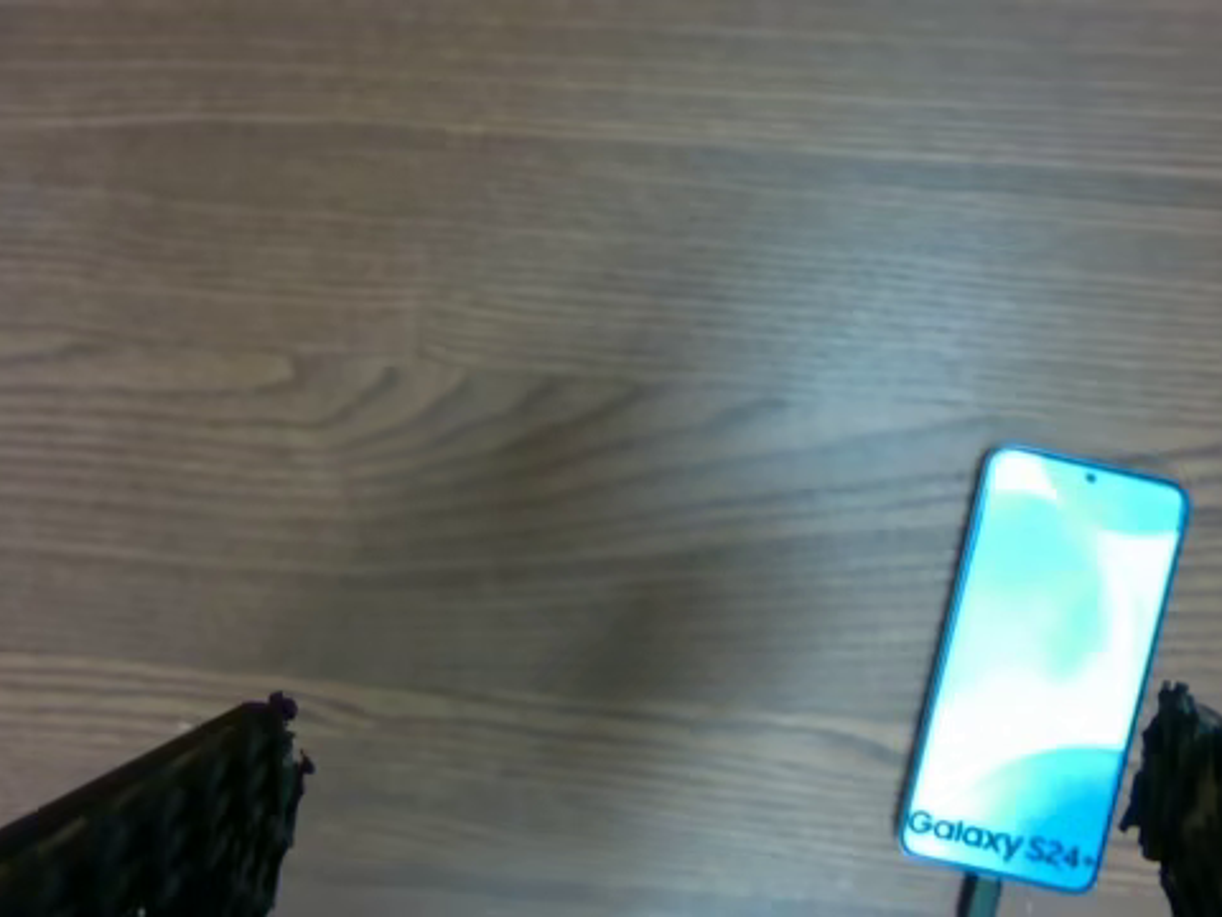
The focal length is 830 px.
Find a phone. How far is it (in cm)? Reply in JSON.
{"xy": [1078, 531], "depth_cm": 30.0}
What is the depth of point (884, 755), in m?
0.314
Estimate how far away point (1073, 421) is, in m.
0.308
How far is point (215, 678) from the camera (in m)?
0.318
